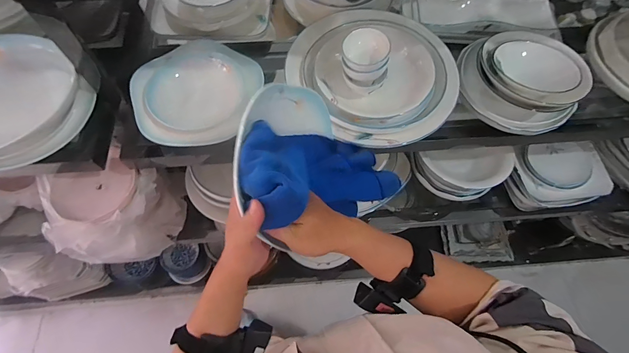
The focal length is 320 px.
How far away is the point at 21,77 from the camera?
27.98 inches

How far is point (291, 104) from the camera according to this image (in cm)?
45.6

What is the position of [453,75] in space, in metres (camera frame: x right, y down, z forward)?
(0.294, -0.215, 0.680)

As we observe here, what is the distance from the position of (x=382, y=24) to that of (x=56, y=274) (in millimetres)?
1352

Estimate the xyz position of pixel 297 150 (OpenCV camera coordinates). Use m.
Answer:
(-0.022, -0.034, 0.415)

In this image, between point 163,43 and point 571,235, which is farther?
point 571,235

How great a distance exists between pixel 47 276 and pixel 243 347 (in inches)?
45.89

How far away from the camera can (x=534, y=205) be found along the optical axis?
3.196ft

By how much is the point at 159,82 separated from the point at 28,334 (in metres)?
1.648

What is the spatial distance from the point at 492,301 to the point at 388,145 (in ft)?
1.076

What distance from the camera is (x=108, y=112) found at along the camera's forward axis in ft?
2.453

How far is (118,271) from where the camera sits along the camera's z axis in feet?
4.644

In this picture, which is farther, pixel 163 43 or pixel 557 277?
pixel 557 277

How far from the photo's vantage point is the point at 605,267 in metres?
1.455

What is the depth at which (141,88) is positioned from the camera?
70.2 centimetres

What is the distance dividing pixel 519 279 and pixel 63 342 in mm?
2084

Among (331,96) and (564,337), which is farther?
(331,96)

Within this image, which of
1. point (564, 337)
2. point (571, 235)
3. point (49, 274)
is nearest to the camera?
point (564, 337)

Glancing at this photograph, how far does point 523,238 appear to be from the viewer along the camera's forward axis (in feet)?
5.154

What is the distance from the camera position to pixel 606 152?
1042 millimetres

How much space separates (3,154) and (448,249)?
59.66 inches

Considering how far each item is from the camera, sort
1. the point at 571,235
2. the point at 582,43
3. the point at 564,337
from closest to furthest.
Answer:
the point at 564,337 → the point at 582,43 → the point at 571,235

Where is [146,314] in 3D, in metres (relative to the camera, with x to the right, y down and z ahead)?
(-0.805, 0.662, 1.542)
